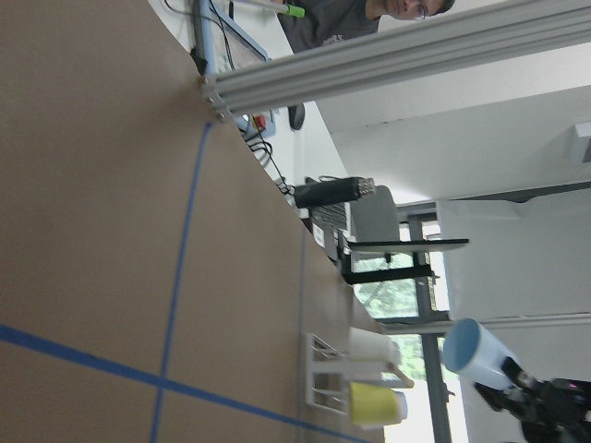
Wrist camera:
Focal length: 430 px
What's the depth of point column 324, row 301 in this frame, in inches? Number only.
40.5

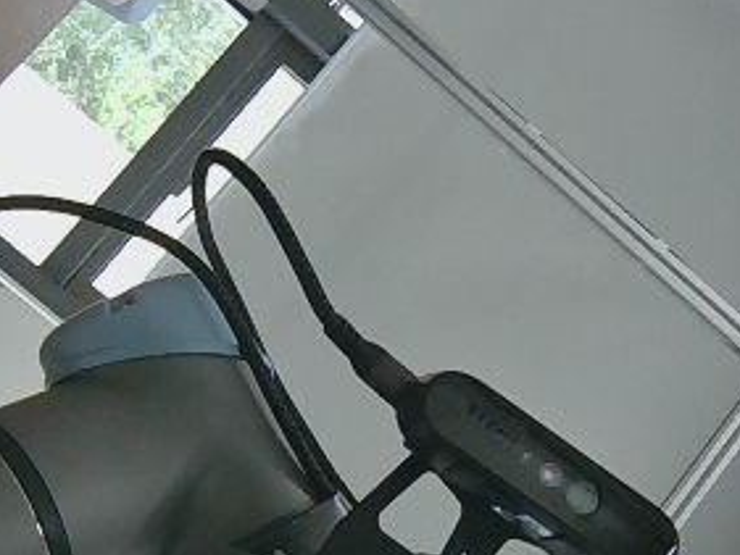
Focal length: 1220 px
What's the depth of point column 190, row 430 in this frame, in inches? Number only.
17.9

